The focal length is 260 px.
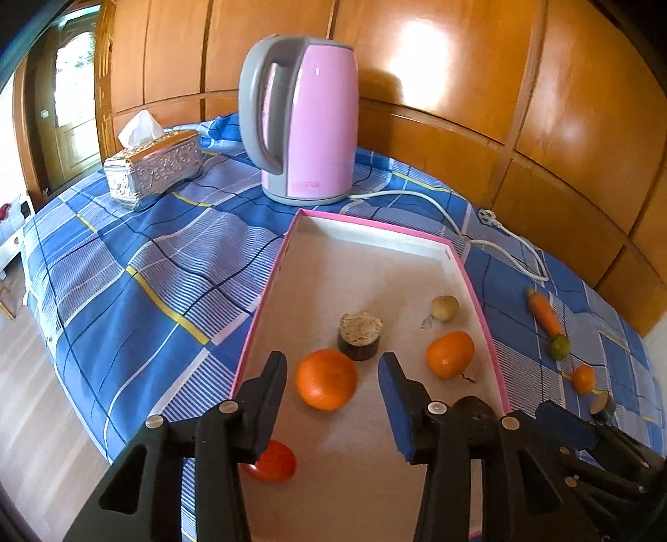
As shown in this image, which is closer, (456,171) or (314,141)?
(314,141)

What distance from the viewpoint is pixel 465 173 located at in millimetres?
414

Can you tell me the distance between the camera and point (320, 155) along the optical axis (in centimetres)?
30.1

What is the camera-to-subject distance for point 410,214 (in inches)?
13.60

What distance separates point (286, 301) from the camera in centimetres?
21.6

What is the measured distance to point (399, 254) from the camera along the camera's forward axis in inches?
11.40

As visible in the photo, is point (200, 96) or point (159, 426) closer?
point (159, 426)

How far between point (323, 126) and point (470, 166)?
12.14 inches

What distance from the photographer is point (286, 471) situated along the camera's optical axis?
0.372 feet

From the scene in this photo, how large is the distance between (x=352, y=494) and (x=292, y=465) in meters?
0.04

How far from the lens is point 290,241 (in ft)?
0.84

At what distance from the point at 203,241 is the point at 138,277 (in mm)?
90

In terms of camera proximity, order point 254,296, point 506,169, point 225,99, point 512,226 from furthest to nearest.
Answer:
1. point 225,99
2. point 512,226
3. point 506,169
4. point 254,296

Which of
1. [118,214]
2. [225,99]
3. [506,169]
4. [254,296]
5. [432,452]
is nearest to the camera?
[432,452]

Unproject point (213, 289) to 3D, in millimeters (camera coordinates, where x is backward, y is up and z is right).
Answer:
(-215, 1, -107)

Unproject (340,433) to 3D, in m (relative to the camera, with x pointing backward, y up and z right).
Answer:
(-0.148, -0.093, 0.006)

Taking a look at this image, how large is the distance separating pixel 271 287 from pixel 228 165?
37.5 centimetres

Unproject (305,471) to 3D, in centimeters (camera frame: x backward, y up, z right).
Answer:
(-12.7, -11.0, -1.6)

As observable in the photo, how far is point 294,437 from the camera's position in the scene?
142mm

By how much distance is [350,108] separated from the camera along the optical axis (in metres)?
0.28

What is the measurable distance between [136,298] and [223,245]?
11.2 centimetres

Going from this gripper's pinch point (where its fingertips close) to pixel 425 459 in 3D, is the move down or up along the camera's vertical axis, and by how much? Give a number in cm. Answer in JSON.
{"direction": "down", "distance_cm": 1.7}

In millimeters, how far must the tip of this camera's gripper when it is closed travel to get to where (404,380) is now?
47

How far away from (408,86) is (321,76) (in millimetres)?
234

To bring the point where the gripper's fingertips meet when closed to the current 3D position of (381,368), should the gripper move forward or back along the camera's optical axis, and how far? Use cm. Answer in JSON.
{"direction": "back", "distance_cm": 1.8}

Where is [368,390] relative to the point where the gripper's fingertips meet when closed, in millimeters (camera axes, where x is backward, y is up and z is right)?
(-42, -37, 27)

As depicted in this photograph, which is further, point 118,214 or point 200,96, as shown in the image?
point 200,96
